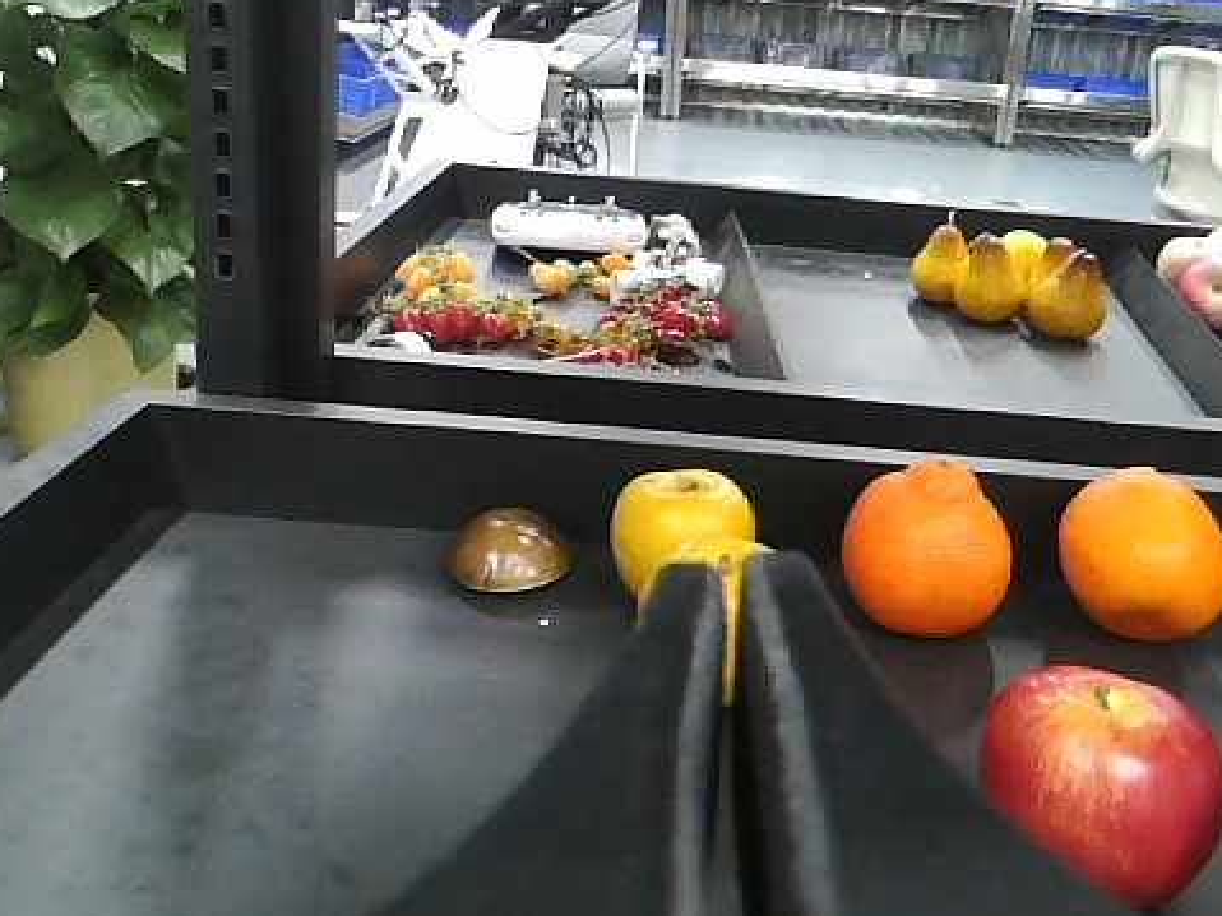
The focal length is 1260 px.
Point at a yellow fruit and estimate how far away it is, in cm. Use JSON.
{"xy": [669, 509], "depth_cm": 74.5}
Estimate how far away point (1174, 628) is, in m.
0.76
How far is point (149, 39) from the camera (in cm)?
163.3
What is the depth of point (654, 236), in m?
1.57
